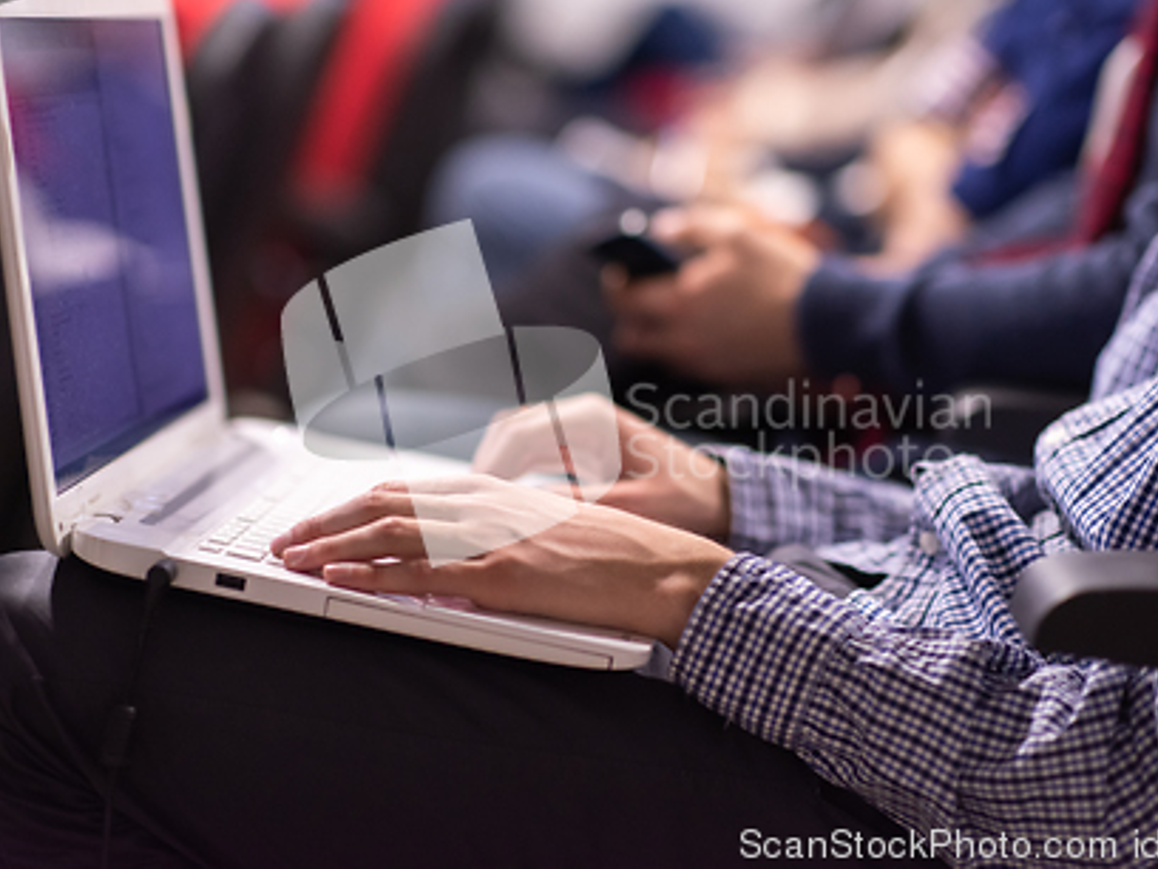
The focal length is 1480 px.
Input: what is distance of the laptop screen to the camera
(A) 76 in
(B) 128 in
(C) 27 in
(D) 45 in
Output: C
